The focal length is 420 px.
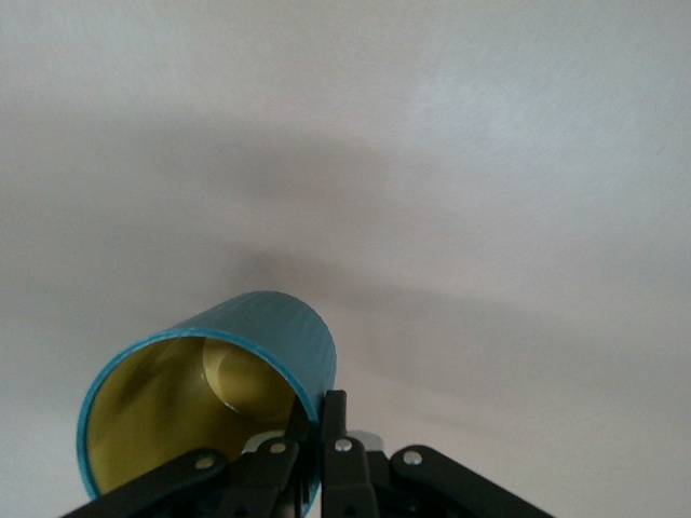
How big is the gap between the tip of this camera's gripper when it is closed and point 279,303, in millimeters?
52

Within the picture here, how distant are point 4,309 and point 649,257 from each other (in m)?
0.49

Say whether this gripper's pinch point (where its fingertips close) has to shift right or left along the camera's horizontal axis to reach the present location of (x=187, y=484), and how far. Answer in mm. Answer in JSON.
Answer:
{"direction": "left", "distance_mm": 28}

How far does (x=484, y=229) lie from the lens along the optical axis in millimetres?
284

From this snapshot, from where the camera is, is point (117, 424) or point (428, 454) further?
point (117, 424)

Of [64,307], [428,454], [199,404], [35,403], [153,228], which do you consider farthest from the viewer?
[35,403]

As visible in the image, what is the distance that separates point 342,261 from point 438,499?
0.705 ft

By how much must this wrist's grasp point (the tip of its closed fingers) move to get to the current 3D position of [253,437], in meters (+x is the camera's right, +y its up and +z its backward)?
(-0.034, -0.024, -0.034)

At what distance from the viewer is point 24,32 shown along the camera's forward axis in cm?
28.0

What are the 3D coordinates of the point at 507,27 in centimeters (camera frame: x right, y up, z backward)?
(9.6, 14.0, -24.8)

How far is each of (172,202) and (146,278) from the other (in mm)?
67

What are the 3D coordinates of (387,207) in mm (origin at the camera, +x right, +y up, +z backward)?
(27, 36, -287)

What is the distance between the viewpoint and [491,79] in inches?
10.13

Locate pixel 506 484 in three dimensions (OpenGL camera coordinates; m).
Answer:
(0.131, -0.185, -0.342)

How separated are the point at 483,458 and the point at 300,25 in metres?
0.35

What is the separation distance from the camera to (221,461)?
0.361 ft

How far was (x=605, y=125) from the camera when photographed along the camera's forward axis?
0.846ft

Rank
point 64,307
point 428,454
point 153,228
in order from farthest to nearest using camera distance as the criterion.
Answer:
1. point 64,307
2. point 153,228
3. point 428,454

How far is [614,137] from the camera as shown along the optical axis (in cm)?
25.9

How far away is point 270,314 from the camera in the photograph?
0.544 feet

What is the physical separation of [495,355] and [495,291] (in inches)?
2.00

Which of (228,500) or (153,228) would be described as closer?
(228,500)

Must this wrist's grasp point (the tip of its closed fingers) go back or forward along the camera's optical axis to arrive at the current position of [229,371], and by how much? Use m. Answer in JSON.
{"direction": "forward", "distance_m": 0.047}

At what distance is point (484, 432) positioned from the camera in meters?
0.33

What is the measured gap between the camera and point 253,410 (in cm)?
21.2

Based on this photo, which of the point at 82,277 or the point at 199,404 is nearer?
the point at 199,404

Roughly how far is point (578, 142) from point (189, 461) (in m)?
0.27
